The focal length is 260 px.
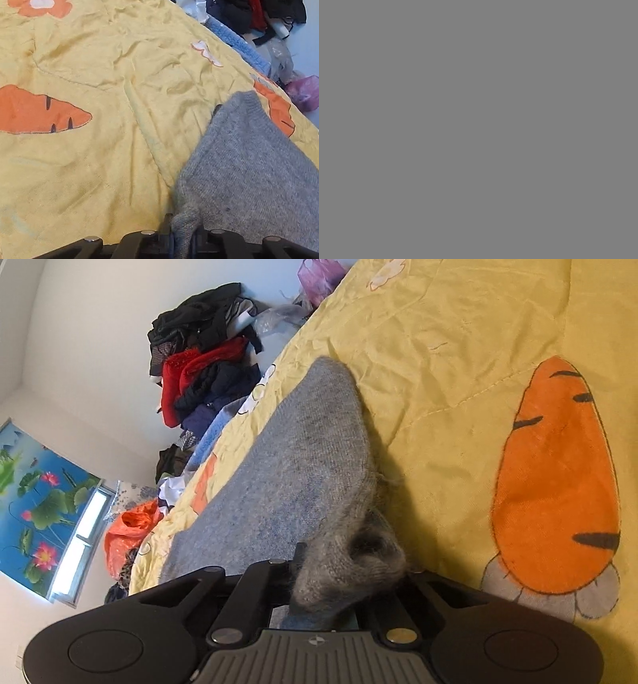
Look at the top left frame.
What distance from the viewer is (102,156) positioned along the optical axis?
162 millimetres

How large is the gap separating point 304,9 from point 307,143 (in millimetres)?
1867

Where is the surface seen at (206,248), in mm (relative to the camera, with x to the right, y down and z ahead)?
(18, 48, 95)

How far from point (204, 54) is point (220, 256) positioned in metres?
0.328

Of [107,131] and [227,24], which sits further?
[227,24]

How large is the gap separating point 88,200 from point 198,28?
44.2 centimetres

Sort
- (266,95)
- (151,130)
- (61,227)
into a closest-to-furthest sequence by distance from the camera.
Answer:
(61,227)
(151,130)
(266,95)

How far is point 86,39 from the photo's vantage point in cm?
25.8

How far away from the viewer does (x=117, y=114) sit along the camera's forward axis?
20.0cm

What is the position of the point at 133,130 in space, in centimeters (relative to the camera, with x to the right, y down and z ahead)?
(-2.0, 0.1, 19.8)

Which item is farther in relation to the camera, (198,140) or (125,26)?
(125,26)

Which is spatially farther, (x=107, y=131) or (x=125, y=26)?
(x=125, y=26)

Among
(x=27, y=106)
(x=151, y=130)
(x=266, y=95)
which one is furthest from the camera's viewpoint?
(x=266, y=95)

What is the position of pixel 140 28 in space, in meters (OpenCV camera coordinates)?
(-0.028, -0.142, 0.340)

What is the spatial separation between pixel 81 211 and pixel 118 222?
0.022m

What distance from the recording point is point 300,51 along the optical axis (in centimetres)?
182.5

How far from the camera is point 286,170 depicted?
0.241 meters

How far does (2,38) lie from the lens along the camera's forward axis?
198 mm

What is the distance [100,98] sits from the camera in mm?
204

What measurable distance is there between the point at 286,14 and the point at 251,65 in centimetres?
125.9

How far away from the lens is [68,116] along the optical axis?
17.1cm

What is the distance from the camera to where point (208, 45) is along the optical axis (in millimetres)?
438

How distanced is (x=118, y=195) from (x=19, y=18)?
0.746ft
